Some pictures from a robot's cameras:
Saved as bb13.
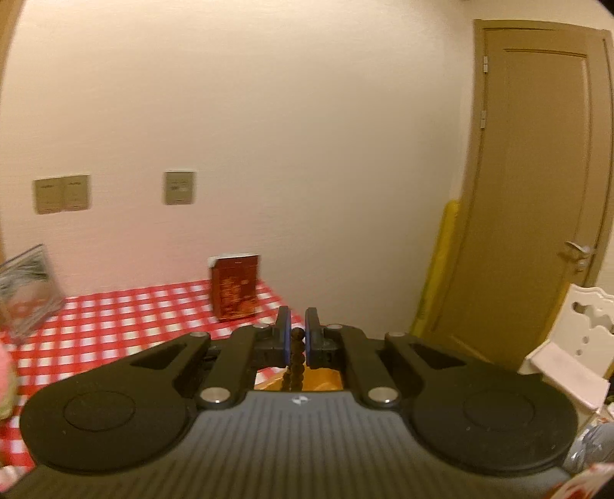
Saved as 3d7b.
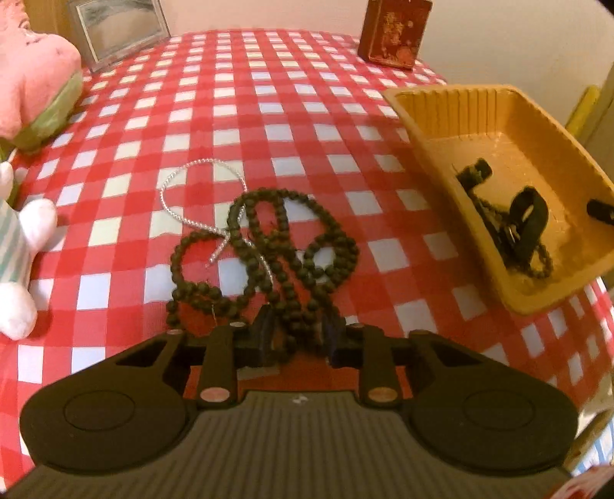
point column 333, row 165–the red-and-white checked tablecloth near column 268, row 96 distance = 0.149 m
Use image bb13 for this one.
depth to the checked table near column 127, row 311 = 0.616 m
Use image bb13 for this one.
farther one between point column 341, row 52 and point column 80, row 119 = Point column 341, row 52
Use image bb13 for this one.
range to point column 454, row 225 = 1.454 m
